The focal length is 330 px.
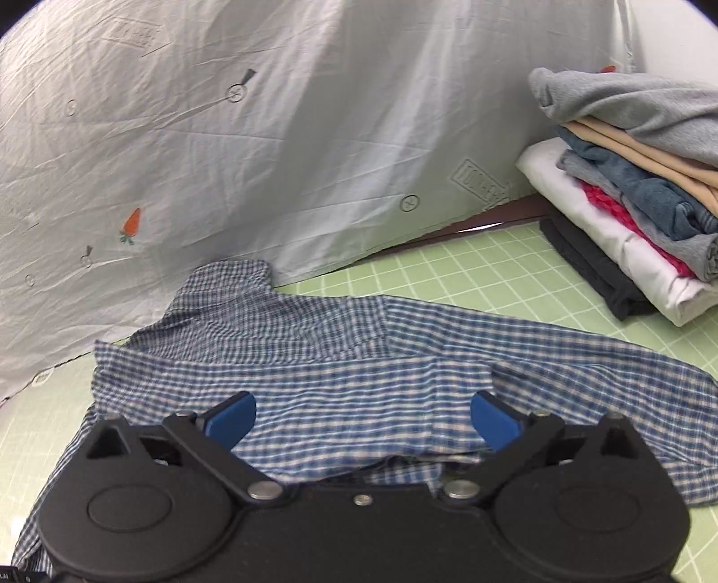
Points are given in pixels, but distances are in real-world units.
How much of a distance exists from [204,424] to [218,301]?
1.322ft

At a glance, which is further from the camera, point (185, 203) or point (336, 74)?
point (185, 203)

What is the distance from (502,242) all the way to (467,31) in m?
0.313

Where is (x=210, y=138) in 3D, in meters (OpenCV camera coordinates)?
(-0.212, -0.233, 0.375)

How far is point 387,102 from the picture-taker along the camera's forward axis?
37.3 cm

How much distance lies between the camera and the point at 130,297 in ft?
1.624

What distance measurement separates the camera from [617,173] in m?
0.250

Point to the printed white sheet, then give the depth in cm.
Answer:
(313,135), 39.1 cm

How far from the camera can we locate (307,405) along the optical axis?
10.25 inches

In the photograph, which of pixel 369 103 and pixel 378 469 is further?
pixel 369 103

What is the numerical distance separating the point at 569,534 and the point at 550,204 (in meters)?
0.516

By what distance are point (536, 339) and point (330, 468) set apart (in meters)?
0.208

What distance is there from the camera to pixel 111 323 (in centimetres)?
50.2

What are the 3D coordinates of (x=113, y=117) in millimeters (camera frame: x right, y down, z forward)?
(-367, -280, 317)

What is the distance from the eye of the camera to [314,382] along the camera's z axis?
29.2cm

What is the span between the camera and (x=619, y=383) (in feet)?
0.710

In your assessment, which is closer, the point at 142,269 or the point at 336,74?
the point at 336,74

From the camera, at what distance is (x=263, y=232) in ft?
1.561
